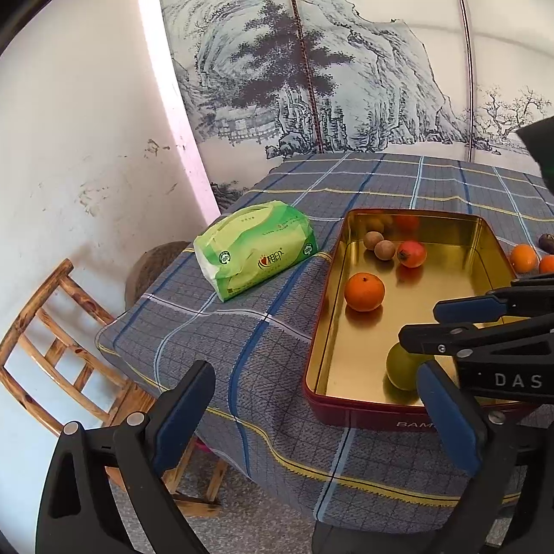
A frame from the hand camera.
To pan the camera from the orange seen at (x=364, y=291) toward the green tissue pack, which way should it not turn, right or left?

Right.

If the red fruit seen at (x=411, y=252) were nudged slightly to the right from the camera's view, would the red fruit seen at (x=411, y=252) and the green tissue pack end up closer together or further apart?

Further apart.

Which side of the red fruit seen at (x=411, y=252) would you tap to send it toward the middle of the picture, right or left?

Right.

